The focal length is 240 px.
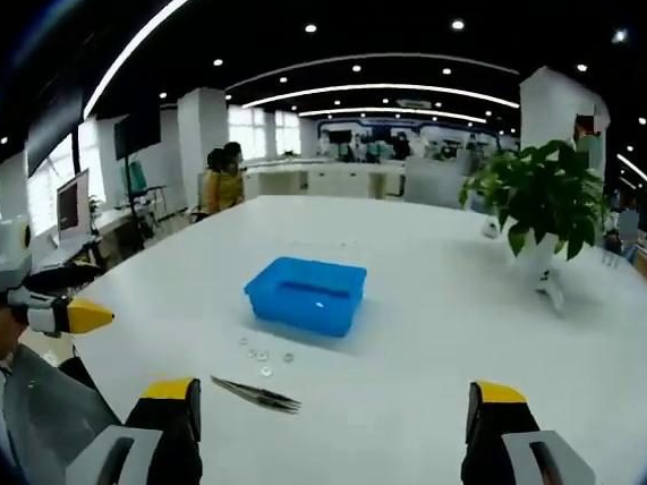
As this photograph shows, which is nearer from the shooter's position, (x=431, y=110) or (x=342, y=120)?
(x=431, y=110)

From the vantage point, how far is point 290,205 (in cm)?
107.9

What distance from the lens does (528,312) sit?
0.32 m

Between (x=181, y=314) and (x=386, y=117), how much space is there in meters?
5.74

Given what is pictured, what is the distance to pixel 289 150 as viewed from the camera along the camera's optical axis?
19.407 feet

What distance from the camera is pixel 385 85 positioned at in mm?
3858

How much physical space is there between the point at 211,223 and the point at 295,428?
0.87 meters

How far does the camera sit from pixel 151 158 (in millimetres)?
3506

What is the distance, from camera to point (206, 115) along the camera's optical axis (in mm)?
3434

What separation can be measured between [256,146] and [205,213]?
4.42 metres

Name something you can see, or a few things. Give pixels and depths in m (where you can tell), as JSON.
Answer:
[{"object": "white matte tabletop", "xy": [444, 318], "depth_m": 0.343}, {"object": "leafy green potted plant", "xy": [545, 198]}, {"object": "blue rectangular plastic container", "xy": [308, 295], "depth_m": 0.421}, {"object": "thin grey metal tweezers", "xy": [256, 396], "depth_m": 0.231}]

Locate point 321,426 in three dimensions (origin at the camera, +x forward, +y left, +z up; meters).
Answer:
(0.195, 0.004, -0.190)

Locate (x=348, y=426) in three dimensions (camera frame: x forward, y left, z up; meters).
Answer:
(0.193, -0.024, -0.190)

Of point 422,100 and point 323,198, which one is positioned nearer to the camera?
point 323,198

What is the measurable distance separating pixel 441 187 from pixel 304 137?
4988mm

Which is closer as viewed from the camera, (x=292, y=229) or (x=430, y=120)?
(x=292, y=229)

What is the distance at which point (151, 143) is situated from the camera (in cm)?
133.7

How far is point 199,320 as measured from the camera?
36.1 centimetres
